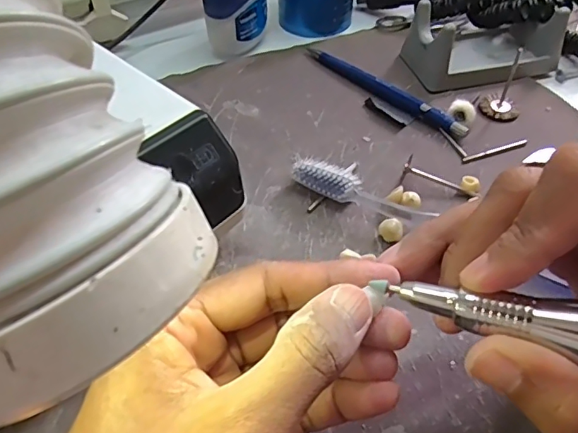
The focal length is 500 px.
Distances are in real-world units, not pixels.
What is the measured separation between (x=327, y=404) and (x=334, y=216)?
0.111 metres

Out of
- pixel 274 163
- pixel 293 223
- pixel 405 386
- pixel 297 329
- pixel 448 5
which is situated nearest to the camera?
pixel 297 329

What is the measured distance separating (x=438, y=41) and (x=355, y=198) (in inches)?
5.40

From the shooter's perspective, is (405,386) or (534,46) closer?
(405,386)

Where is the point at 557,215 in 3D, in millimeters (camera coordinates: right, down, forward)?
(69, 0, 127)

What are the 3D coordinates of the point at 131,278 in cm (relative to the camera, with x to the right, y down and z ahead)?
(-2.6, 1.0, 8.1)

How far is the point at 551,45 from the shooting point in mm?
339

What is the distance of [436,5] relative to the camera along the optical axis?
377 mm

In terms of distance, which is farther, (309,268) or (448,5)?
(448,5)

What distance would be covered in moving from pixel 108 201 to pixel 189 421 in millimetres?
65

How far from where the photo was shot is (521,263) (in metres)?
0.133

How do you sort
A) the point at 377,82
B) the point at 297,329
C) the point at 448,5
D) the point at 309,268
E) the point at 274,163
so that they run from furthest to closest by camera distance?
the point at 448,5
the point at 377,82
the point at 274,163
the point at 309,268
the point at 297,329

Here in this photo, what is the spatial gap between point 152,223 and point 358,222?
17.9 centimetres

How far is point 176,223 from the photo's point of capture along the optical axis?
0.302 ft

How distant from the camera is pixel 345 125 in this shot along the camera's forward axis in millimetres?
308

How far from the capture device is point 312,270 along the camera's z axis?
0.535 feet

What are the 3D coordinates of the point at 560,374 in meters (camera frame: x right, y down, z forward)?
(0.069, 0.040, 0.127)

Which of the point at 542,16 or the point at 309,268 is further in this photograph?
the point at 542,16

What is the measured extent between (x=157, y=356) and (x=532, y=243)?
0.108m

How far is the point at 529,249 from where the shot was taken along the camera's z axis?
0.431ft

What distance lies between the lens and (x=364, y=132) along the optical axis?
11.98 inches

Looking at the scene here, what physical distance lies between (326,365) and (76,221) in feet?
0.261

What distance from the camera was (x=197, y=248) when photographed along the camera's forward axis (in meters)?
0.095
